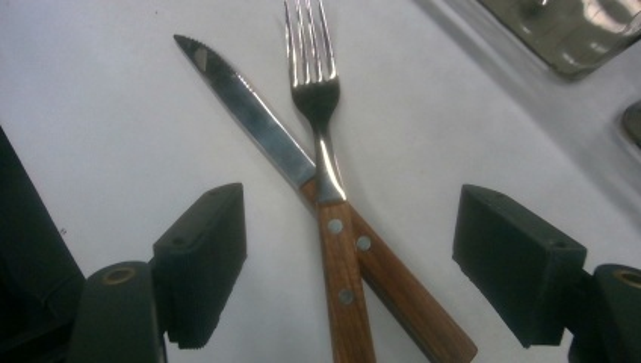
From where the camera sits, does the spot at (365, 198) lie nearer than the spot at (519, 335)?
no
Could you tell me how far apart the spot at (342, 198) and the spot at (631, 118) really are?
My estimate is 14 cm.
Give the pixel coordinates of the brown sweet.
I'd need a view that shows the brown sweet, and this one doesn't.
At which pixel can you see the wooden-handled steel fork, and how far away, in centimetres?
(331, 189), 14 cm
